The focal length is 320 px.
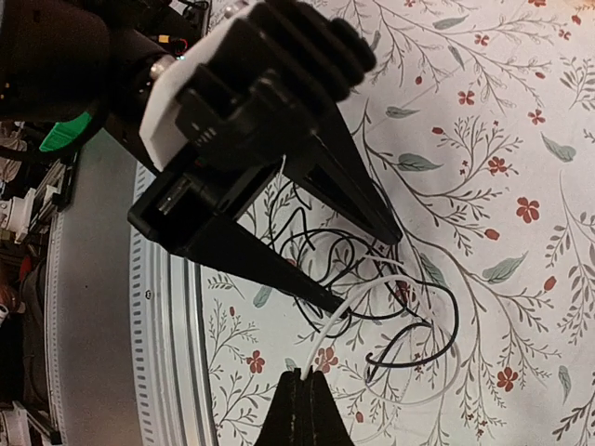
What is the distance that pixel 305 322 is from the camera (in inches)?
8.81

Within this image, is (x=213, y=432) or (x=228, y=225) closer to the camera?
(x=228, y=225)

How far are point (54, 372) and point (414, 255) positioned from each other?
2.297 feet

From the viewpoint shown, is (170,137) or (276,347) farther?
(276,347)

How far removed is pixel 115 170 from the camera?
0.452 m

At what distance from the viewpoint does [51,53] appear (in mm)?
79

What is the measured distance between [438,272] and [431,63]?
6.47 inches

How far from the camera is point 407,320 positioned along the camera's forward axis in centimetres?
18.7

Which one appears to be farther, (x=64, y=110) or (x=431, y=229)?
(x=431, y=229)

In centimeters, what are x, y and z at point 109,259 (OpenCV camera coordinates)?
(-27.0, 5.6, 39.6)

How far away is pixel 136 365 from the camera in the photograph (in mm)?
315

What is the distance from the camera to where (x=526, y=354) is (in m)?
0.143

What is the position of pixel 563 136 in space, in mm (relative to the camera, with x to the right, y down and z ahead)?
(178, -57, 156)

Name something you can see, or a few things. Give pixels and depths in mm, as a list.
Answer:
- grey metal rail (102,279): 397 mm

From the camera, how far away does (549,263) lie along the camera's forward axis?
5.84 inches

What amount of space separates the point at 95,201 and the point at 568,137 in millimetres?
623

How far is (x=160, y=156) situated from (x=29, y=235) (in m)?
0.967

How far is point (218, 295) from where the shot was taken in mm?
273
